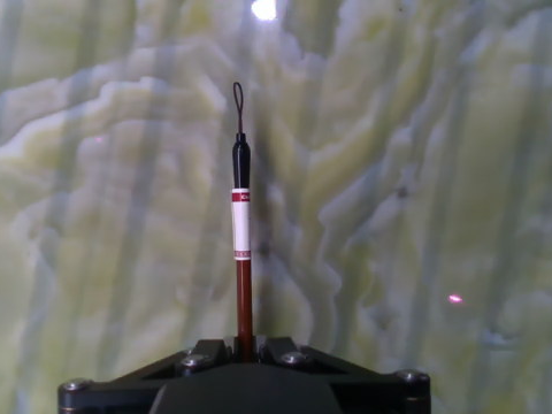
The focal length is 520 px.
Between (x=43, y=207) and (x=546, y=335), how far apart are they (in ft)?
0.922

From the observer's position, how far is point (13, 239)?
263 mm

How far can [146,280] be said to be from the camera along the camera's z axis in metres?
0.271

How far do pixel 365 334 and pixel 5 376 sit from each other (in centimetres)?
19.0

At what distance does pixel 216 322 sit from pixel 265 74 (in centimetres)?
13.4

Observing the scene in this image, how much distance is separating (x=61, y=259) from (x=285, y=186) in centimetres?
12.3

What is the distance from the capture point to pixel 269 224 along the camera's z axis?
277 millimetres

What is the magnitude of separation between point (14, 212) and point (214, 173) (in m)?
0.104

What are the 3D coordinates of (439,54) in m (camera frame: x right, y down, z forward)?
(0.088, -0.082, 0.285)

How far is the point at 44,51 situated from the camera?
0.861ft

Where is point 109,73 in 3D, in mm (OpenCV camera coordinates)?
(-86, -69, 266)

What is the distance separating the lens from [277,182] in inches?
10.91

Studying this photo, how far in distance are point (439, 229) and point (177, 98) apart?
158 mm

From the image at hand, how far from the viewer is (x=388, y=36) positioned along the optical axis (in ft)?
0.923

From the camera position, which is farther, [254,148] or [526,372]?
[526,372]

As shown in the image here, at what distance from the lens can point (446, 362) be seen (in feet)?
0.954

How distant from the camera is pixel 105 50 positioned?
10.46 inches

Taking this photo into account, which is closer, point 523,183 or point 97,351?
point 97,351

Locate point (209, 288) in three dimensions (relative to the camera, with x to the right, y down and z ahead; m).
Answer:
(-0.035, 0.043, 0.275)

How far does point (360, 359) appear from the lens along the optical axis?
0.936ft

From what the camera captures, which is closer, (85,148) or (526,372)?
(85,148)
